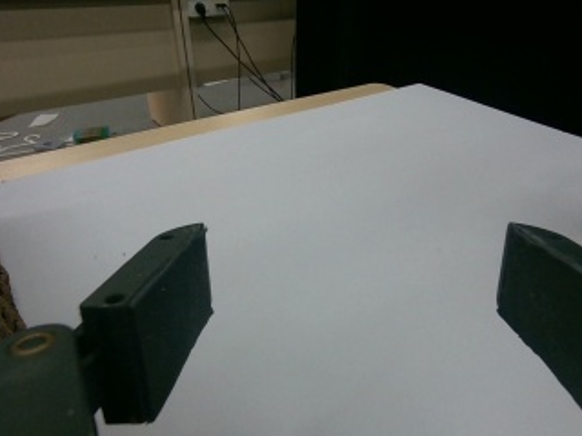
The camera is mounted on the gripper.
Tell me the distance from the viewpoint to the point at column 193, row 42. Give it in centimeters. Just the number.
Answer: 161.5
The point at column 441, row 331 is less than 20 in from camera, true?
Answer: Yes.
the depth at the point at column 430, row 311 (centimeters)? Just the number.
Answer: 25.2
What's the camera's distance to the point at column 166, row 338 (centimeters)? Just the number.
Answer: 7.8
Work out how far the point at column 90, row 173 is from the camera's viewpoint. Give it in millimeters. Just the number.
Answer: 394
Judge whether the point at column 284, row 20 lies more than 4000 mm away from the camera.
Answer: No.
